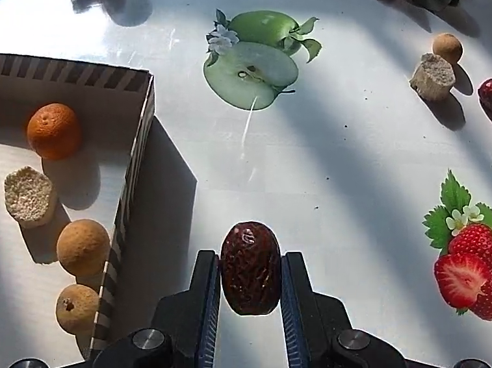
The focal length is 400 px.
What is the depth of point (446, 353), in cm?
18.2
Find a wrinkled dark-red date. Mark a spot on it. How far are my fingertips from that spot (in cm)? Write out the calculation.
Where the fingertips would meet: pixel (246, 274), depth ≈ 13.1 cm
Wrinkled dark-red date: pixel (251, 267), depth ≈ 11.4 cm
Forward = object depth - fingertip depth = 11.4 - 13.1 = -1.7 cm
Right of the fingertips ≈ 0.1 cm
Down from the fingertips ≈ -0.7 cm
Straight-line distance = √(forward² + right² + down²) = √((-1.7)² + 0.1² + (-0.7)²) = 1.8 cm
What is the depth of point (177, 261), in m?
0.196
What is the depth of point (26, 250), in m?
0.185
